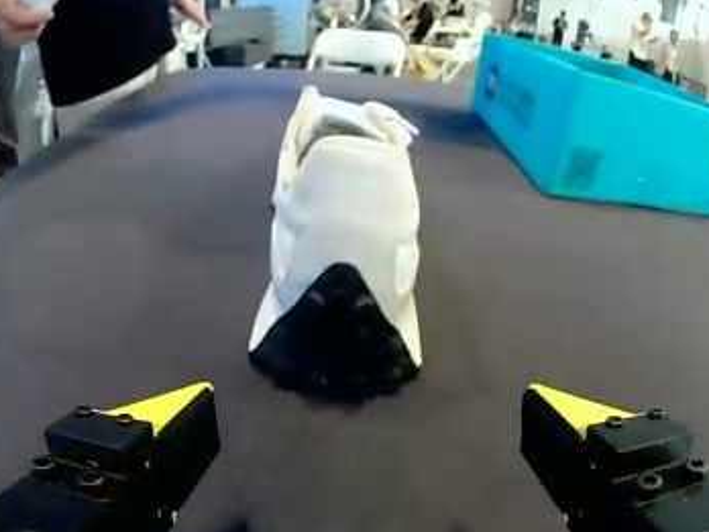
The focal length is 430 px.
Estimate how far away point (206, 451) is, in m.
0.109
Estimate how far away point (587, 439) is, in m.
0.076
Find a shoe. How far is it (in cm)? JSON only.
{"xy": [345, 237], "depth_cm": 16.8}
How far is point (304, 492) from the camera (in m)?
0.159
